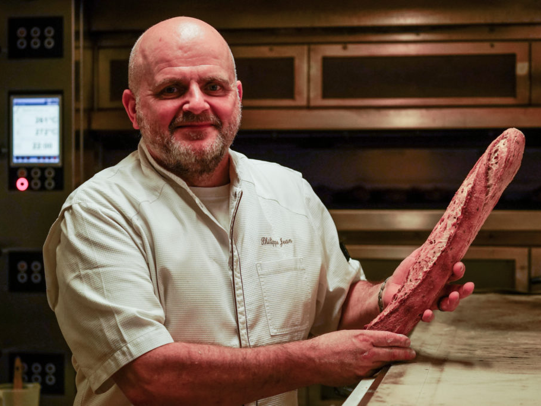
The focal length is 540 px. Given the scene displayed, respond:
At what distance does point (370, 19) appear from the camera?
224 centimetres

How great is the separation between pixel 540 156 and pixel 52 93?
2.24m

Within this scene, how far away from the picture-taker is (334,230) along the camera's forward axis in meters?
1.44

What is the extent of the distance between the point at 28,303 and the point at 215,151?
1290mm

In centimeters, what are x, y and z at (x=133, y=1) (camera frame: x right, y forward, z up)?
(-59, 233, 87)

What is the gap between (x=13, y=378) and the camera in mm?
2064

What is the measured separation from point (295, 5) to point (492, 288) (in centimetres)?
141

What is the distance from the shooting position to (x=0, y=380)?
2086 mm

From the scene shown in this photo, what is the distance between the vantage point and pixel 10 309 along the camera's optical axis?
208cm

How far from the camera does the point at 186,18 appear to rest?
123cm

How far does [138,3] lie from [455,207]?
1815 millimetres

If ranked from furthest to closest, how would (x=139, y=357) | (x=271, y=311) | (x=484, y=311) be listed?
(x=484, y=311)
(x=271, y=311)
(x=139, y=357)

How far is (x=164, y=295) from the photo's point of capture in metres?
1.12

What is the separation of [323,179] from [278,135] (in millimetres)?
372

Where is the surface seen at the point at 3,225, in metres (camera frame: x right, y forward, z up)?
(-1.04, 2.09, -0.09)

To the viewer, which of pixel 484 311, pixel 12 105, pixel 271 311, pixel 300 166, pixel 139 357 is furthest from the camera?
pixel 300 166

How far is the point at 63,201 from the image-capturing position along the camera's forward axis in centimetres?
209

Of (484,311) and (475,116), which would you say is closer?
(484,311)

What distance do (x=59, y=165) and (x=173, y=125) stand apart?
1.10 meters

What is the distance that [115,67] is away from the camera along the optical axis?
238 centimetres

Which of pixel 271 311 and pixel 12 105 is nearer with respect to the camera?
pixel 271 311

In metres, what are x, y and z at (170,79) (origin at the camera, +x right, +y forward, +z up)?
(-0.22, 1.16, 0.26)

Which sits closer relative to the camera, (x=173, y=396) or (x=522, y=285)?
(x=173, y=396)
